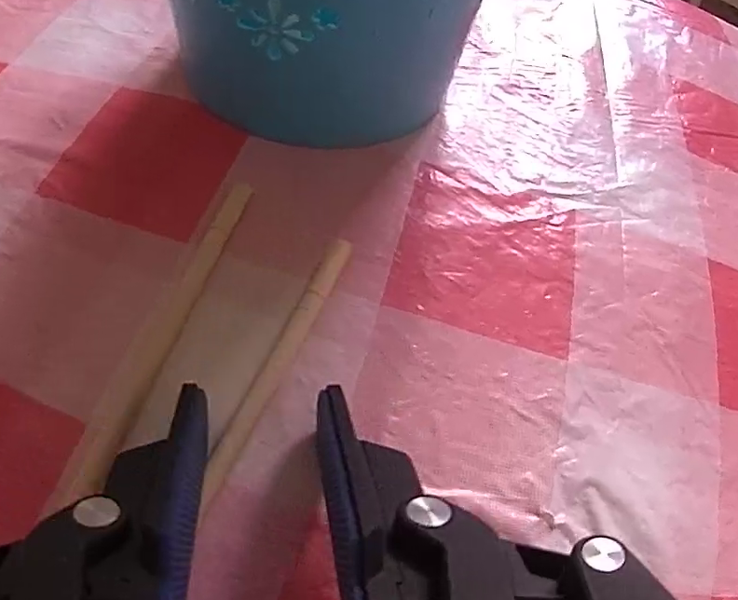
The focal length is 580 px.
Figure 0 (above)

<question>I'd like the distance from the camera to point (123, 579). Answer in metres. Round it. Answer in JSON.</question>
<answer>{"estimate_m": 0.07}</answer>
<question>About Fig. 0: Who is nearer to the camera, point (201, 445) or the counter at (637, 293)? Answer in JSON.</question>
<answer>{"estimate": "point (201, 445)"}</answer>
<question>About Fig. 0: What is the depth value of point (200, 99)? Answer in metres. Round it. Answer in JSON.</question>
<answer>{"estimate_m": 0.18}</answer>
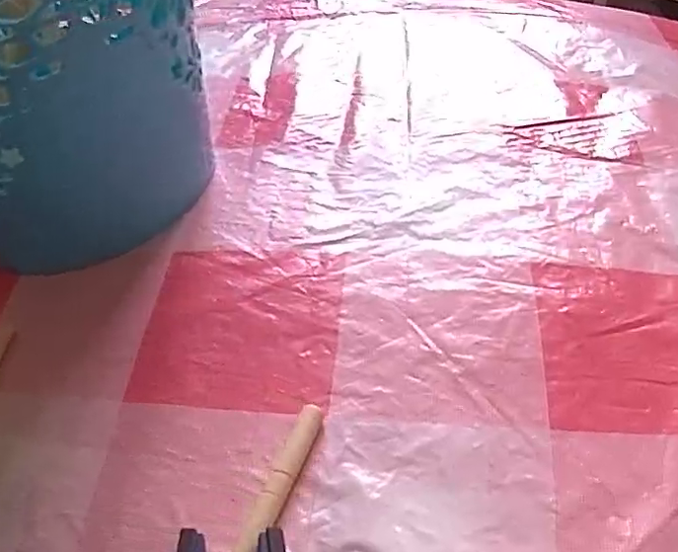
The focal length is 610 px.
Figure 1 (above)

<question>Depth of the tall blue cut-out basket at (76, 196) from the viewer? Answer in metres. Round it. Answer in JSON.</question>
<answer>{"estimate_m": 0.17}</answer>
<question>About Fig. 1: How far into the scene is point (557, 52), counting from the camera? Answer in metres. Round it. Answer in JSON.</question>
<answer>{"estimate_m": 0.27}</answer>
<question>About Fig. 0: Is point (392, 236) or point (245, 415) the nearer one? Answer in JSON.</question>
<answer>{"estimate": "point (245, 415)"}</answer>
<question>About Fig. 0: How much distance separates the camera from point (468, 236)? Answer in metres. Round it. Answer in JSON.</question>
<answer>{"estimate_m": 0.17}</answer>
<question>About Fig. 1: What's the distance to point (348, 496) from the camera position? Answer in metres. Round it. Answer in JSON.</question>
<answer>{"estimate_m": 0.13}</answer>
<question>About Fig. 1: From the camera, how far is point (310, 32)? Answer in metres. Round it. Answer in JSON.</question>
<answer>{"estimate_m": 0.29}</answer>
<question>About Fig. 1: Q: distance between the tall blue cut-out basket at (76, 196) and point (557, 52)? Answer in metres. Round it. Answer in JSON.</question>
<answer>{"estimate_m": 0.23}</answer>
